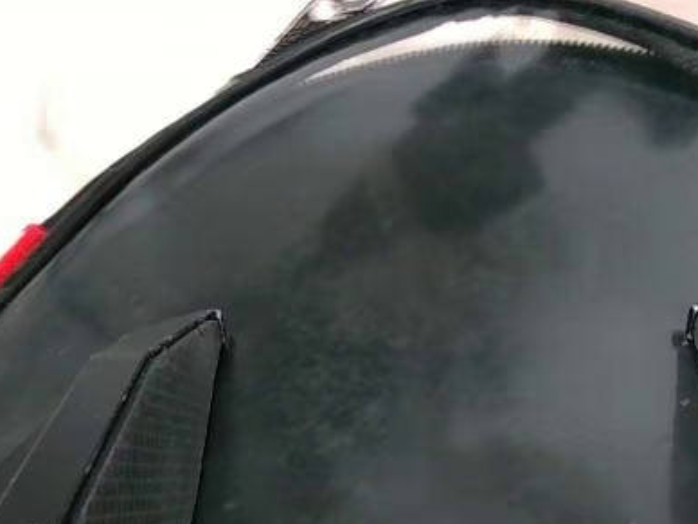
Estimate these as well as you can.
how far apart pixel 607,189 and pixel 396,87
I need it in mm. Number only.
43

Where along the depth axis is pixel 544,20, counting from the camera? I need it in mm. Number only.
143

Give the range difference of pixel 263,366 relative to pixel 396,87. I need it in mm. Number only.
-26

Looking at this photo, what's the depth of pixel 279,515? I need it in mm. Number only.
92

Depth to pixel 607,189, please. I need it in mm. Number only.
119

